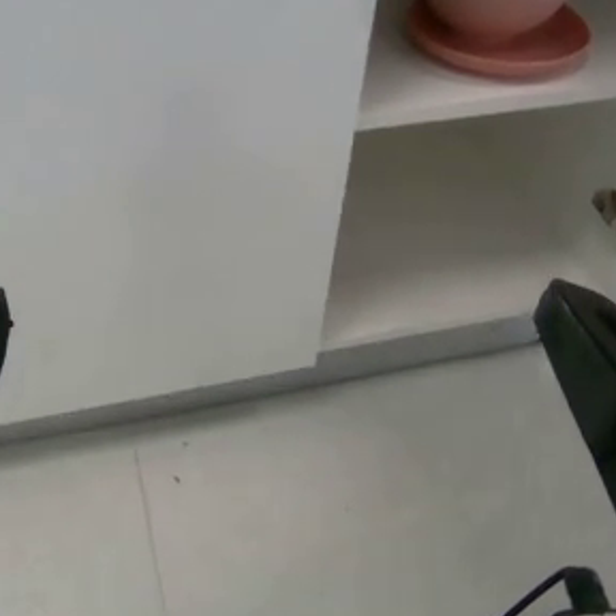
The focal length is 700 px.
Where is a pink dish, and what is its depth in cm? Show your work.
Pixel: (546, 52)
Edges: (412, 35), (589, 46)
Size in the image = sqrt((589 - 412)^2 + (46 - 35)^2) = 177 px
Physical size: about 15.9 cm
Distance = focal length * physical size / size in the image = 700 * 15.9 / 177 = 62.9 cm
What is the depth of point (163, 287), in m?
0.626
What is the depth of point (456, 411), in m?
0.865
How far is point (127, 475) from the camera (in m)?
0.798
